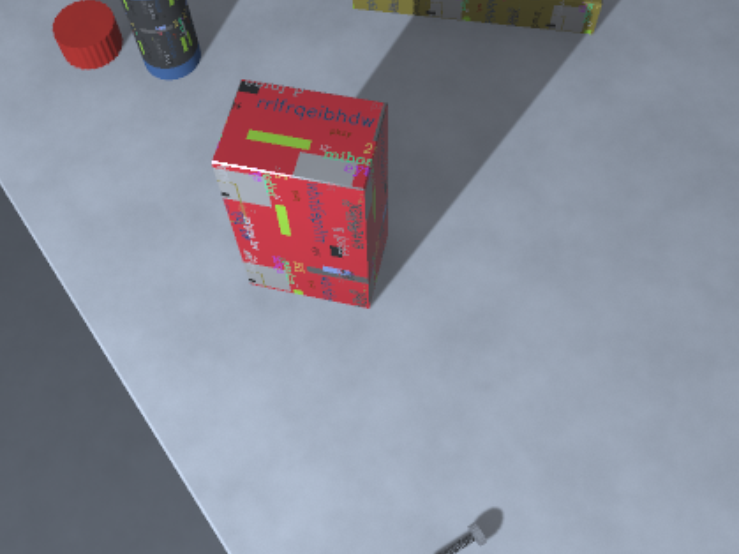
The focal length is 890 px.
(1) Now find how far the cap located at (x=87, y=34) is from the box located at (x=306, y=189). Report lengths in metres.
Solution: 0.333 m
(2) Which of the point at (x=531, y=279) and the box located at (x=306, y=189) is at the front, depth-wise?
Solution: The box located at (x=306, y=189)
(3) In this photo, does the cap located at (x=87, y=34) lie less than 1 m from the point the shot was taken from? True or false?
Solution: True
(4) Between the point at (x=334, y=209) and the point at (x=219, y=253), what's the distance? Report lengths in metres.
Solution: 0.173 m
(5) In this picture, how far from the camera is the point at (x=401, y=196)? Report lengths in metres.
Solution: 0.690 m
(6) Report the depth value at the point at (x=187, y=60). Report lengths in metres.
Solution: 0.734 m
